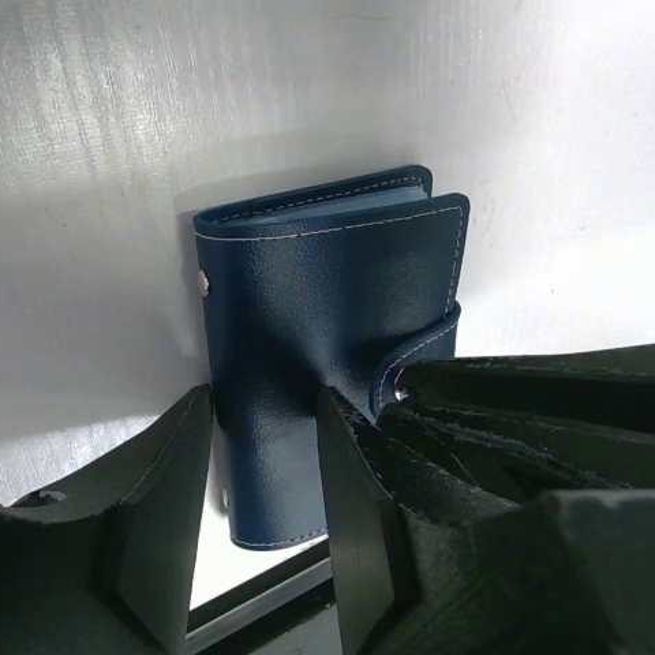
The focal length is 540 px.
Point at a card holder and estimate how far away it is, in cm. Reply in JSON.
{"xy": [332, 300], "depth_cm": 13.8}
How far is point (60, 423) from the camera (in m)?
0.13
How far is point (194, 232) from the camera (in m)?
0.13
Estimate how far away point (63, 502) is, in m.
0.07
